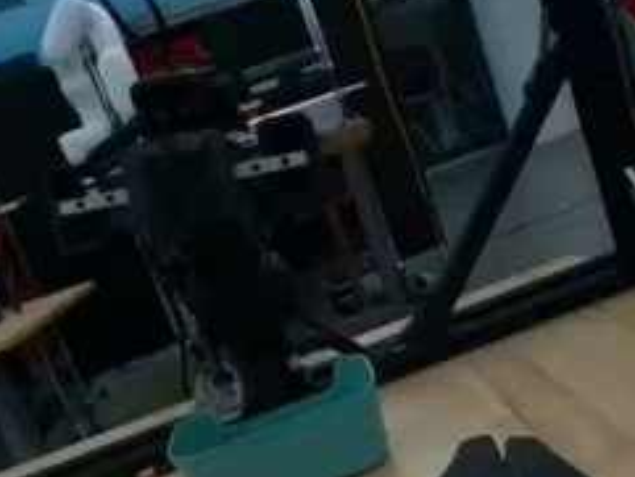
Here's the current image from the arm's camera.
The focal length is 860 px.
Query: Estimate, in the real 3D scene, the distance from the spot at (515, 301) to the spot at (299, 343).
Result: The distance is about 8.2 inches.
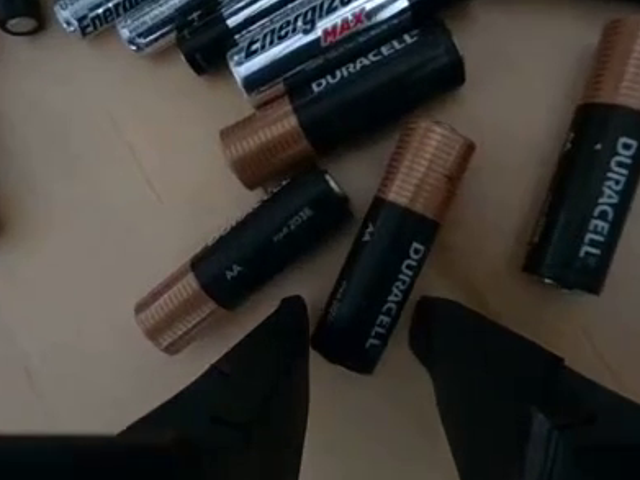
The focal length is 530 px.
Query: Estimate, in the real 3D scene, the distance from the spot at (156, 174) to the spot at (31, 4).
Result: The distance is about 2.0 inches.
